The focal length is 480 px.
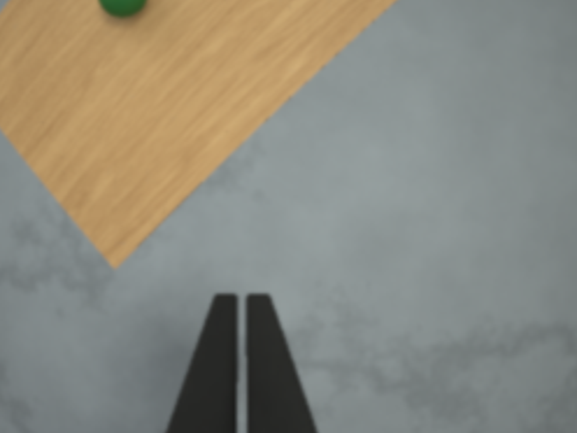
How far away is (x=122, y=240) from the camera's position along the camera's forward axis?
37.1cm

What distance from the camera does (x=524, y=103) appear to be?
331 millimetres

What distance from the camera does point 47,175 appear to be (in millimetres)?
372

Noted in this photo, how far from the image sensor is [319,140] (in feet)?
1.146

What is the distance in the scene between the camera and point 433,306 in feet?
1.153

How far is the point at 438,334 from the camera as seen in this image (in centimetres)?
35.3
